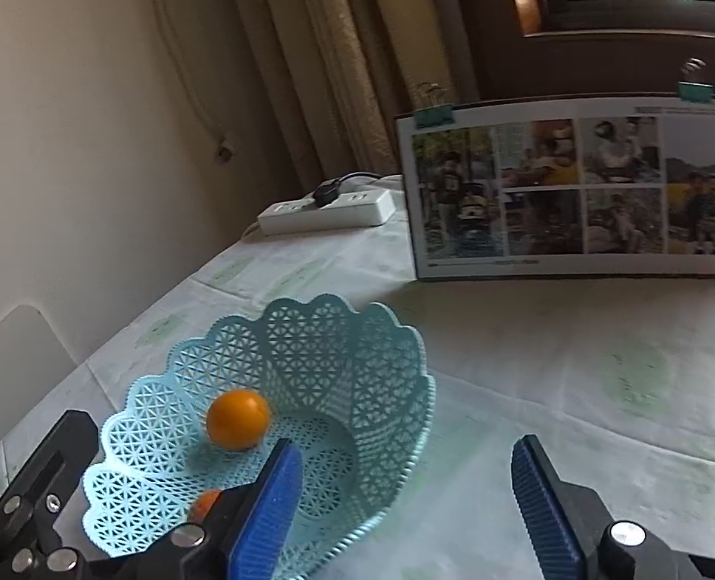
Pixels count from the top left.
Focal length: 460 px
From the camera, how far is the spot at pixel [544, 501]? 84 mm.
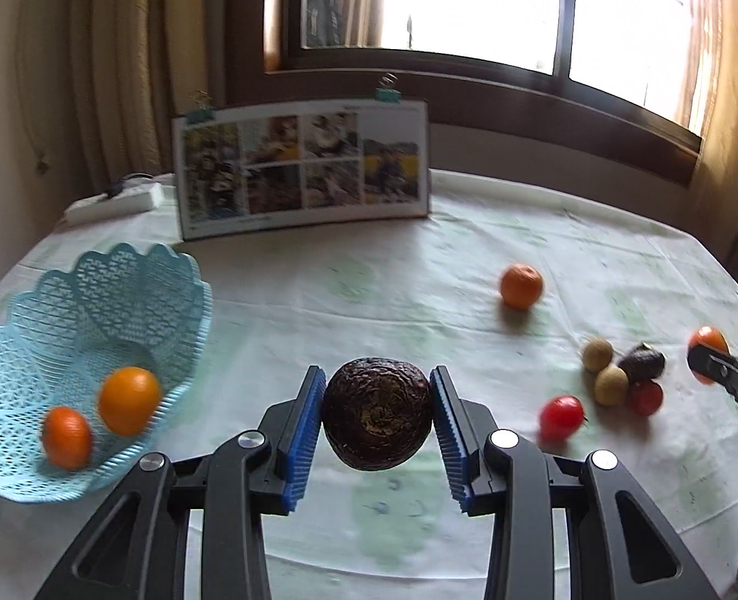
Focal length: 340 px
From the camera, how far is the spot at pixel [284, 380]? 208 mm.
